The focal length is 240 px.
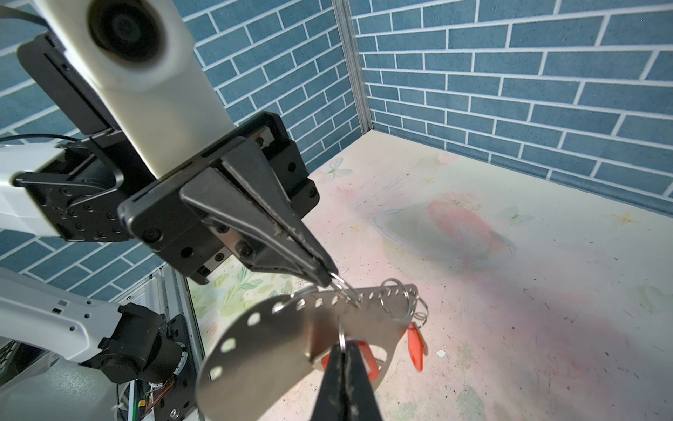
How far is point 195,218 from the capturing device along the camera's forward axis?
0.377ft

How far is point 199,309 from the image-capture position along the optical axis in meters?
0.518

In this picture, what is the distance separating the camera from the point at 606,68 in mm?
357

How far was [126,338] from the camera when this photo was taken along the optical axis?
34.0 cm

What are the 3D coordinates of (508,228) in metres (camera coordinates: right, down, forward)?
(0.307, 0.014, 0.439)

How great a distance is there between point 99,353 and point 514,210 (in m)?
0.698

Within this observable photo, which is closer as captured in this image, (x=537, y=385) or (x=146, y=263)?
(x=537, y=385)

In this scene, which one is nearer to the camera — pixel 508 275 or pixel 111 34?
pixel 111 34

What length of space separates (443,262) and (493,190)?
8.15 inches

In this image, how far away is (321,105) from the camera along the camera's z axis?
751 mm

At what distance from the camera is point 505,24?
41.9 cm

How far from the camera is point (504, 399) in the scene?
0.952ft

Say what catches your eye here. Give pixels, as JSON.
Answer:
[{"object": "orange-tagged keys", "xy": [417, 346]}, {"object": "split ring", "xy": [344, 289]}, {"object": "perforated keyring", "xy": [255, 346]}]

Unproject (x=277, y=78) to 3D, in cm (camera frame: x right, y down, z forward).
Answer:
(-17.7, -35.9, 64.0)

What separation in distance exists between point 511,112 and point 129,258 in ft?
3.105

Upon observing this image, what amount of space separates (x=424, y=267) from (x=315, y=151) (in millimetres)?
532

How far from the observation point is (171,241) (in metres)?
0.112

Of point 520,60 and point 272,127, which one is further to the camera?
point 520,60
